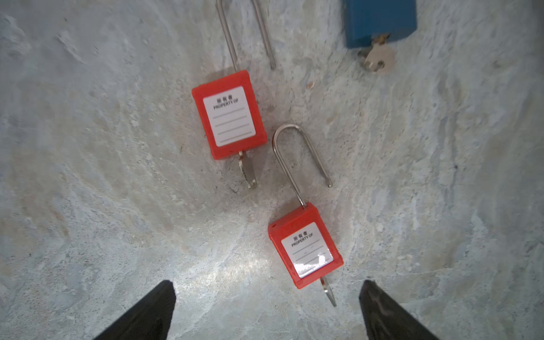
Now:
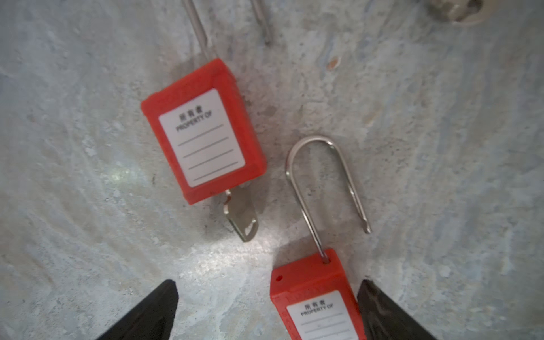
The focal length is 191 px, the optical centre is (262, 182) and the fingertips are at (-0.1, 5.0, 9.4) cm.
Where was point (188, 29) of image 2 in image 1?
[223, 52]
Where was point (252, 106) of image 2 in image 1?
[259, 104]
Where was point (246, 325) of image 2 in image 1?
[238, 275]
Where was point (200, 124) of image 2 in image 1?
[229, 106]
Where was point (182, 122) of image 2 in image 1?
[218, 104]
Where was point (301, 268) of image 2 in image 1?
[288, 216]
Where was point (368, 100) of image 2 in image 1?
[329, 108]
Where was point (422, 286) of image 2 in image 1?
[366, 239]
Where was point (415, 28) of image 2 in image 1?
[354, 72]
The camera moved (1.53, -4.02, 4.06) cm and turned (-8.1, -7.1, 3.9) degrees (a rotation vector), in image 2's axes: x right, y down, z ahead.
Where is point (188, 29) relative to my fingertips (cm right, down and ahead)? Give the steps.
Same point in image 1: (223, 52)
Lens distortion: small
Corrected for the turn = (223, 52) rotated by (8.1, 7.1, -3.9) degrees = (234, 14)
Shift in x = 234 - 188 = 46 px
Pixels from centre = 234 - 262 = -28 px
Depth = (focal length * move right - pixels from centre * move ahead) / shift = (191 * 1.53 - (-28) * 4.06) / 46 = (292.23 - (-113.68)) / 46 = 405.91 / 46 = 8.8 cm
Right of the camera ~ -3.4 cm
Down from the camera ~ -6.6 cm
Offset = (right, down, depth) - fingertips = (-3.4, -6.6, 8.8) - (-0.1, 5.0, 9.4) = (-3.3, -11.6, -0.6) cm
If I closed now, would that point be between the fingertips? no
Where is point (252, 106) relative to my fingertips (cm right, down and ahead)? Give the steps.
Same point in image 1: (259, 104)
Lens distortion: small, but non-square pixels can throw off triangulation
Depth ~ 9.3 cm
Right of the camera ~ -0.5 cm
Down from the camera ~ -3.5 cm
Offset = (right, down, depth) - fingertips = (-0.5, -3.5, 9.3) - (-0.1, 5.0, 9.4) = (-0.4, -8.5, -0.1) cm
If I closed now, would that point be between the fingertips? no
